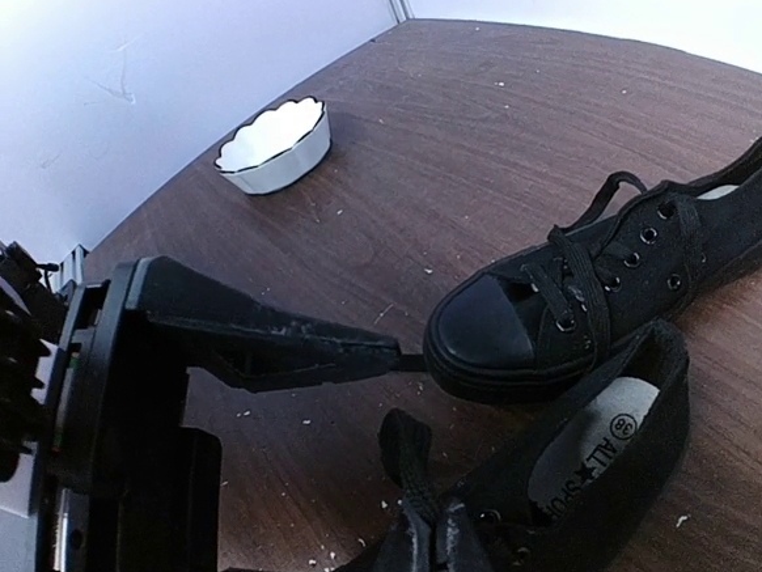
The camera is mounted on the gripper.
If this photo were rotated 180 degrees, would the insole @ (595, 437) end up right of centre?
no
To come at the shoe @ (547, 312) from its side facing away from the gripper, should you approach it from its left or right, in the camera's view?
right
